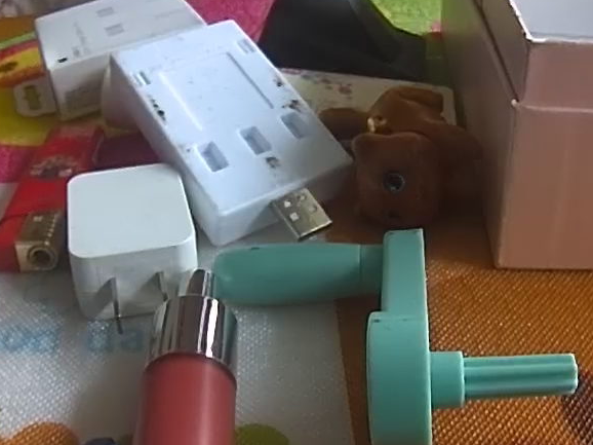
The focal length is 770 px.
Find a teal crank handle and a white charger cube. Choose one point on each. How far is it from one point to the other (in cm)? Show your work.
Teal crank handle: at (402, 351), depth ≈ 15.0 cm
White charger cube: at (130, 237), depth ≈ 19.5 cm
Difference across the image ≈ 7.2 cm
Depth difference = 19.5 - 15.0 = 4.5 cm
Distance = sqrt(difference across the image^2 + depth difference^2) = sqrt(7.2^2 + 4.5^2) = 8.5 cm
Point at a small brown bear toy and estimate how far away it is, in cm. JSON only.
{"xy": [410, 165], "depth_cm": 21.6}
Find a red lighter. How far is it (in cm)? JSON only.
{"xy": [33, 218], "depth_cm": 21.7}
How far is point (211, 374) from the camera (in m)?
0.161
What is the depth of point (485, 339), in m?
0.194
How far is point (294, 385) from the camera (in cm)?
18.2
